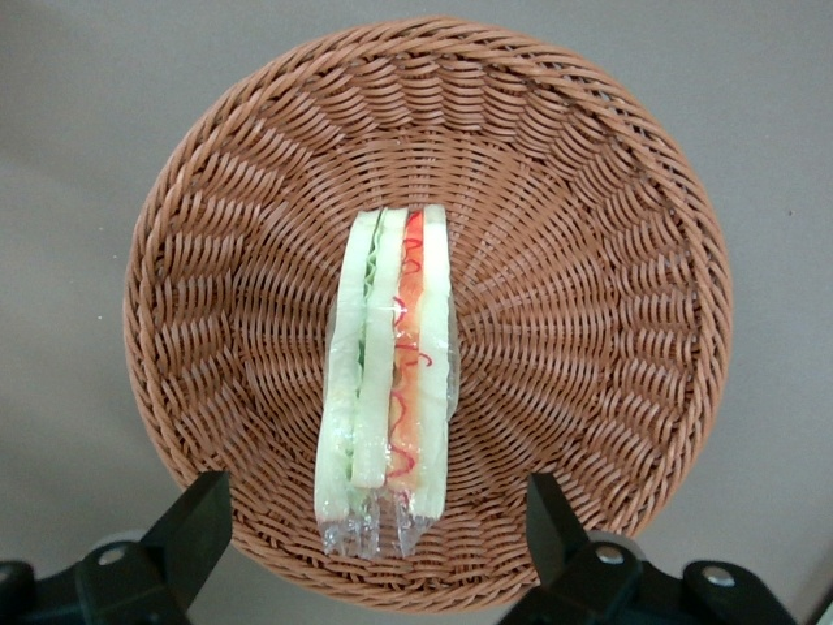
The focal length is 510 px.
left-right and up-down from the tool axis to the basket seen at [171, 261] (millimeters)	111 to the left, 66 up
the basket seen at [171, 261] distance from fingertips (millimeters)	163
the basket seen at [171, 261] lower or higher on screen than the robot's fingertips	higher
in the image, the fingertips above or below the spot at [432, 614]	above
